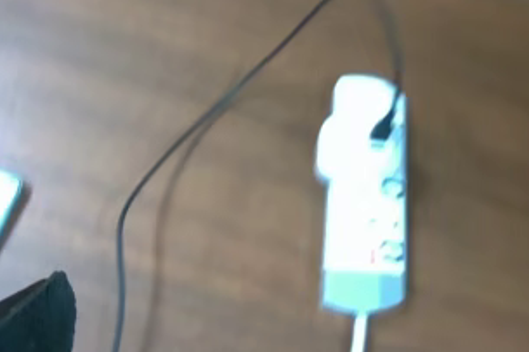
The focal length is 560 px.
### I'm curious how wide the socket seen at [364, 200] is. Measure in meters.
0.071 m

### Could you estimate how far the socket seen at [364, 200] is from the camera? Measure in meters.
0.467 m

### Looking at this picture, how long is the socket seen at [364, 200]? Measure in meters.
0.212 m

